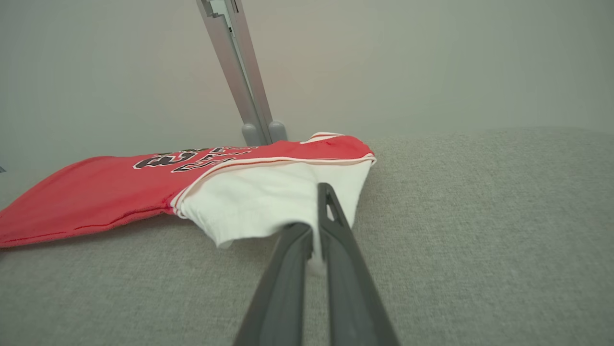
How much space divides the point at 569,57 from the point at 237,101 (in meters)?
0.667

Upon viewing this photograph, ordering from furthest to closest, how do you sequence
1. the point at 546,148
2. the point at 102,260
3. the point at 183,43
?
the point at 183,43 > the point at 546,148 > the point at 102,260

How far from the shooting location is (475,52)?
0.430m

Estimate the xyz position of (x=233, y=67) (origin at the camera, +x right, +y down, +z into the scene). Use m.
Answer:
(-0.150, -0.216, 0.494)

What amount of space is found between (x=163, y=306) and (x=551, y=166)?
34.4cm

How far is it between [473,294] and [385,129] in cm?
46.0

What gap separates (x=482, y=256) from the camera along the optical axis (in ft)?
0.516

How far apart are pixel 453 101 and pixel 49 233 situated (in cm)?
65.1

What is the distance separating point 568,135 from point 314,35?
39.7 cm

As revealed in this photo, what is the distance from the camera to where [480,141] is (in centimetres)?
25.8

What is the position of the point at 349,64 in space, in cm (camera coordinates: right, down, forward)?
(8.6, -21.2, 46.7)

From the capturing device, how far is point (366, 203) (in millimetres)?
201

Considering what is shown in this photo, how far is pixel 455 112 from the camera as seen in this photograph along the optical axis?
1.687ft

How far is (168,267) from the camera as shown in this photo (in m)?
0.175

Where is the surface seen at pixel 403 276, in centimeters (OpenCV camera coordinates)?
(6.3, 6.8, 15.3)

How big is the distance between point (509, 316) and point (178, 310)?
20.1 centimetres

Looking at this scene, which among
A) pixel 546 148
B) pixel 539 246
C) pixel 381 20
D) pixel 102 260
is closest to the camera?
pixel 539 246

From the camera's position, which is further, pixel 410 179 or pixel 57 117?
pixel 57 117

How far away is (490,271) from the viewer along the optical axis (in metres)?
0.149

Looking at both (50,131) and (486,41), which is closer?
(486,41)

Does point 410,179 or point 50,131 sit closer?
point 410,179

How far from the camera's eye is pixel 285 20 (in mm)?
426

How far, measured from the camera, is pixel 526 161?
0.725 ft
